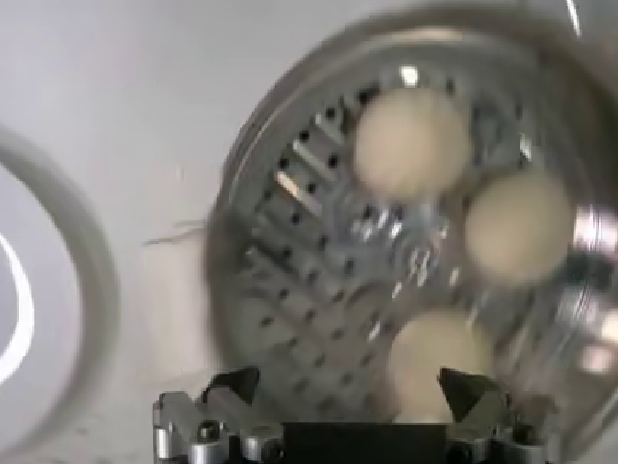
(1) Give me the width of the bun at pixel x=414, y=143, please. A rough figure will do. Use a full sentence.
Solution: The breadth of the bun at pixel x=414, y=143 is about 0.08 m.
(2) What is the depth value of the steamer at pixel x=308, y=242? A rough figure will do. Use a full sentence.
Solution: The camera is separated from the steamer at pixel x=308, y=242 by 0.34 m.
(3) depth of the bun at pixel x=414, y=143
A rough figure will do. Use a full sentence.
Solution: Measured from the camera, the bun at pixel x=414, y=143 is 0.29 m away.
